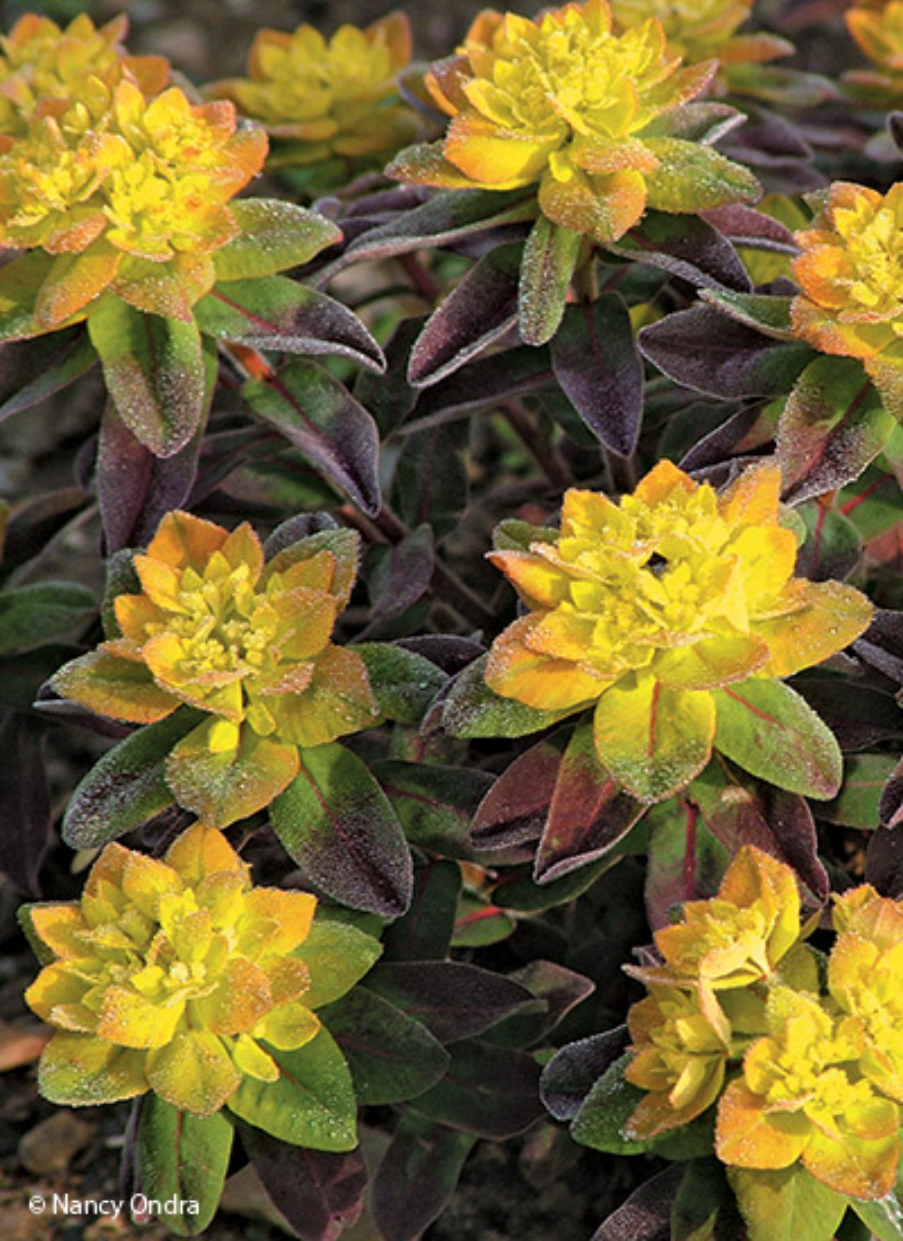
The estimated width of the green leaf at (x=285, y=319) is 1.7 cm.
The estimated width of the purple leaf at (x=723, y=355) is 1.9 cm.
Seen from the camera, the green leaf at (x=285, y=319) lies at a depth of 62.8 cm.
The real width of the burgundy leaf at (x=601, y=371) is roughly 2.1 cm.
